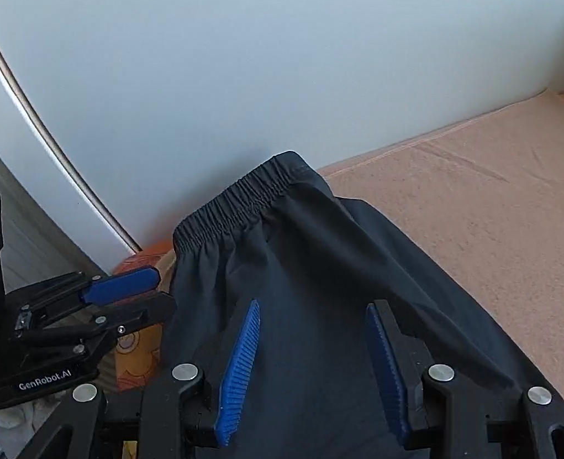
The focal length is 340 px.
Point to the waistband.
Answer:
(240, 198)

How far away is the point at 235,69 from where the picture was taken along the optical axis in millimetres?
191

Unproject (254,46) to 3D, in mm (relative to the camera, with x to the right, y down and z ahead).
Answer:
(-18, -109, 184)

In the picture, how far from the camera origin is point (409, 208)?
22.6cm

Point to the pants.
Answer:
(308, 260)

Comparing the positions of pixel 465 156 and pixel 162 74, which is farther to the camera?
pixel 465 156

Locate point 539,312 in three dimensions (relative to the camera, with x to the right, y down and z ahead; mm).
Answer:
(150, 51, 155)

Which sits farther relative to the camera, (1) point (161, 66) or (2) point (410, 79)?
(2) point (410, 79)

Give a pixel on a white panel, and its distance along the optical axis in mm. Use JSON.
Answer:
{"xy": [251, 38], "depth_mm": 180}

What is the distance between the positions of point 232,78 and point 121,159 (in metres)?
0.088

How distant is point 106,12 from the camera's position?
138 mm

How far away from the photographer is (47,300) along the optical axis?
0.175 m

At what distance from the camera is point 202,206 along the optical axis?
0.844 ft

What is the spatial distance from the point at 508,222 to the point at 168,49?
0.245 meters

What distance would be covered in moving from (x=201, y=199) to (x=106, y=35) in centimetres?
13.9

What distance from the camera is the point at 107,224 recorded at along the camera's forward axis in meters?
0.223

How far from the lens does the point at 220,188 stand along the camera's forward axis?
0.252 m

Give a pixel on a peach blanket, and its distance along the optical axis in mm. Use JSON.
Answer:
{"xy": [556, 260], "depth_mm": 171}

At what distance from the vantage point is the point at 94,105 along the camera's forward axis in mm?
172

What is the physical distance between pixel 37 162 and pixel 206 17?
5.22 inches
